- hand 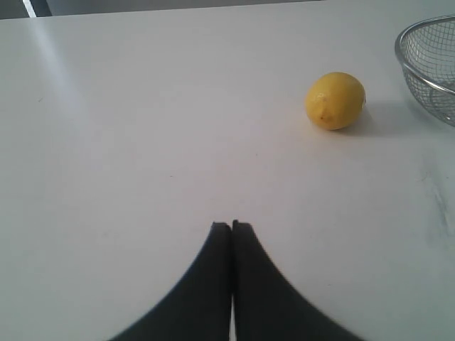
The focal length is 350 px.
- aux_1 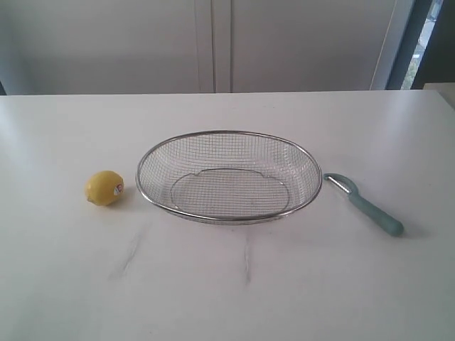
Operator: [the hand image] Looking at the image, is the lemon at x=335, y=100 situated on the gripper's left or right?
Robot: Looks like right.
